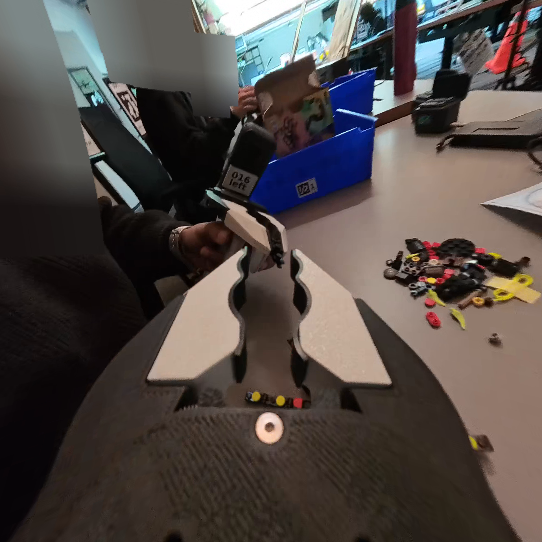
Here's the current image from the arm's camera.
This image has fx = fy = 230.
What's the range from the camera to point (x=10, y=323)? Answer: Approximately 16.6 centimeters.
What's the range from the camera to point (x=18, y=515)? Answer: Approximately 14.8 centimeters.
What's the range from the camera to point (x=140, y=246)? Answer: Approximately 34.0 centimeters.
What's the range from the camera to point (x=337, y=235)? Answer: Approximately 36.3 centimeters.
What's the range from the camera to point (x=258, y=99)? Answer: Approximately 48.7 centimeters.
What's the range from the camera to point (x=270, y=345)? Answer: Approximately 25.7 centimeters.
